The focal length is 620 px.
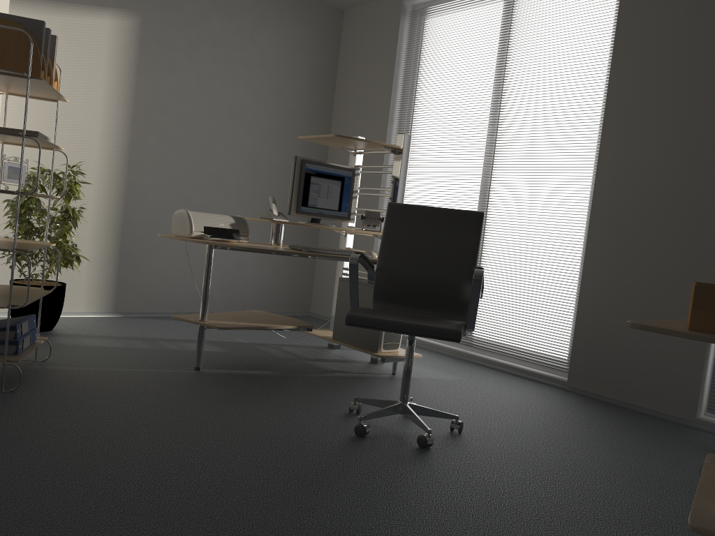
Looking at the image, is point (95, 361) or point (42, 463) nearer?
point (42, 463)

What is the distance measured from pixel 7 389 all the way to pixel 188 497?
1.36 metres

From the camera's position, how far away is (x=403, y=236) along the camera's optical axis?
3.07m

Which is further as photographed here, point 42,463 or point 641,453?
point 641,453

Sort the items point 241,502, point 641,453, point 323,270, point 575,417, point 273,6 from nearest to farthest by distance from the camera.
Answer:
point 241,502, point 641,453, point 575,417, point 273,6, point 323,270

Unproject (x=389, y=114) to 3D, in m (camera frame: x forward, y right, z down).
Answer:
(5.47, 0.28, -1.35)

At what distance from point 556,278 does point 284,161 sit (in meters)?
2.71

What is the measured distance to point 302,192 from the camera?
156 inches

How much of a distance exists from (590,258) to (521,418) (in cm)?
131

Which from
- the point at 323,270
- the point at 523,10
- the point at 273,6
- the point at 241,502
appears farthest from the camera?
the point at 323,270

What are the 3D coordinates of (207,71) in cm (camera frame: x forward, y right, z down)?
(514, -125, -163)

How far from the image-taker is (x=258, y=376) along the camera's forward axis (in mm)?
3505

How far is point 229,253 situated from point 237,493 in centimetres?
368

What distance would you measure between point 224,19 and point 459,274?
11.4 feet

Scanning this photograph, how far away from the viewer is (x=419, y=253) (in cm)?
303

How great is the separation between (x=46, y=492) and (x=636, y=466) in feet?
7.61

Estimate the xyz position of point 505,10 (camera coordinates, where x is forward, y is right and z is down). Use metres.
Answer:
(4.68, 1.11, -1.94)

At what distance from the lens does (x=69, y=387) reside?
9.48 ft

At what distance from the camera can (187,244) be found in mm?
5206

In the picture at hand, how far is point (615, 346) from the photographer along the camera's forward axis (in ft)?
12.7

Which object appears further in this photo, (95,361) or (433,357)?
(433,357)

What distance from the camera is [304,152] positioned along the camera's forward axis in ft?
19.3

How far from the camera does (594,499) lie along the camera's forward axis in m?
2.28
